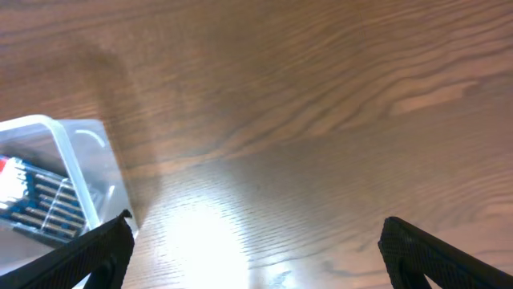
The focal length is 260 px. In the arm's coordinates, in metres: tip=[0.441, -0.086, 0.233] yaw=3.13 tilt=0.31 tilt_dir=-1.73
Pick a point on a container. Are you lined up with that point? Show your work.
Container: pixel (62, 145)
Where the gripper would land: (246, 147)
Offset right in the picture ≈ -0.163 m
Offset up in the picture ≈ 0.014 m
Picture right, in the arm's axes = (cos(yaw), sin(yaw)) = (cos(3.13), sin(3.13)) = (-1.000, 0.012)
Picture up, in the arm's axes = (-sin(yaw), cos(yaw)) = (-0.012, -1.000)
Move = offset right × picture right + offset up × picture up = -0.163 × (-1.000, 0.012) + 0.014 × (-0.012, -1.000) = (0.163, -0.016) m
New position = tip + move = (0.441, -0.086) + (0.163, -0.016) = (0.604, -0.102) m
Distance to move = √(0.163² + (-0.016)²) = 0.164 m
Lined up (within 0.02 m)? 0.164 ≥ 0.02, so no
